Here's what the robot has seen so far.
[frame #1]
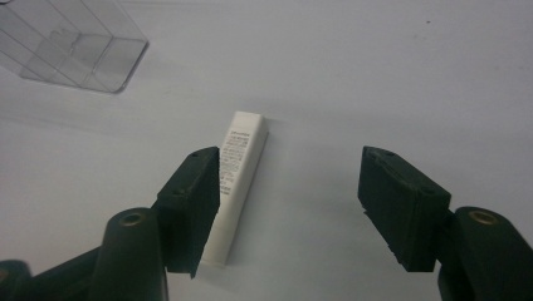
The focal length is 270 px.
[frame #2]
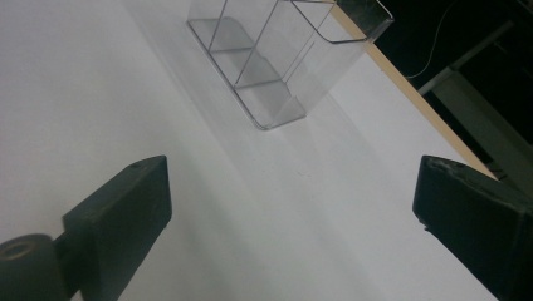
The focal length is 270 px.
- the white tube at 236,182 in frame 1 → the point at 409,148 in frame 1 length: 3.9 in
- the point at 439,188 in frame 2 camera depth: 3.2 in
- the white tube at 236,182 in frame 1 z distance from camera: 5.8 in
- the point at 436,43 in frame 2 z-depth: 49.5 in
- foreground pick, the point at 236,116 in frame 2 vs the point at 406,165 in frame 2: the point at 236,116 in frame 2
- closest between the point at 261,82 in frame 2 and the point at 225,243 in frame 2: the point at 225,243 in frame 2
